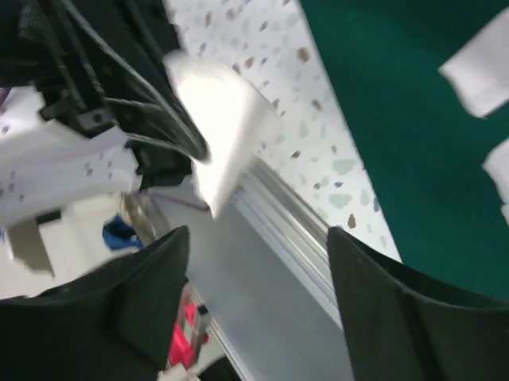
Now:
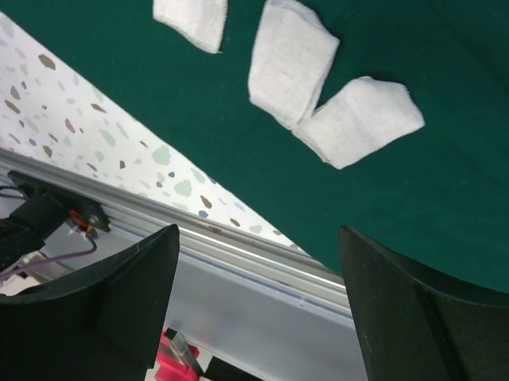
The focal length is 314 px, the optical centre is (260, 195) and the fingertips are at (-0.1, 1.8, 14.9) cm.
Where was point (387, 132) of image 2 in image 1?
out of view
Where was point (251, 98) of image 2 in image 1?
[486, 165]
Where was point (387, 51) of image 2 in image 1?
out of view
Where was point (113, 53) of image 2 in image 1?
[373, 75]
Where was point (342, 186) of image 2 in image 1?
out of view
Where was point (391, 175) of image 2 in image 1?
out of view
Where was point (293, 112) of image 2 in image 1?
out of view
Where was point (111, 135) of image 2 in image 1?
[308, 129]
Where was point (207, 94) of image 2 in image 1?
[440, 142]
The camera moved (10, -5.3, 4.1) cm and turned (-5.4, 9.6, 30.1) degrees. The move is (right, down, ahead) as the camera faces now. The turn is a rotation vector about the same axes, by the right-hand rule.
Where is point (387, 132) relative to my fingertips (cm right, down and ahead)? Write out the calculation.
Match in image 1: out of view, so can't triangulate
Depth ≈ 19.5 cm
Right of the camera = (x − centre x) × depth ÷ focal length = (387 − 260) × 19.5 ÷ 314 = 7.9 cm
Down from the camera = (y − centre y) × depth ÷ focal length = (132 − 195) × 19.5 ÷ 314 = -3.9 cm
Offset = (right, down, depth) − fingertips = (7.9, -3.9, 19.5) − (-0.1, 1.8, 14.9) = (8.0, -5.7, 4.6) cm
Between the fingers? no
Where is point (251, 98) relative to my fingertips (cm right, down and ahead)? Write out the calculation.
Match in image 1: (486, 165)
Lens distortion: small
With the camera's turn undone = (486, 165) rotated by (5.4, -9.6, -30.1) degrees = (373, 50)
Shift in x = 373 − 251 = 122 px
Pixels from centre = 373 − 260 = 113 px
Depth = (focal length × move right − pixels from centre × move ahead) ÷ shift = (314 × 10 − 113 × 4.1) ÷ 122 = (3140 − 463.3) ÷ 122 = 2676.7 ÷ 122 = 21.9 cm
Right of the camera = (x − centre x) × depth ÷ focal length = (251 − 260) × 21.9 ÷ 314 = -0.6 cm
Down from the camera = (y − centre y) × depth ÷ focal length = (98 − 195) × 21.9 ÷ 314 = -6.8 cm
Offset = (right, down, depth) − fingertips = (-0.6, -6.8, 21.9) − (-0.1, 1.8, 14.9) = (-0.5, -8.6, 7.0) cm
Between the fingers? no
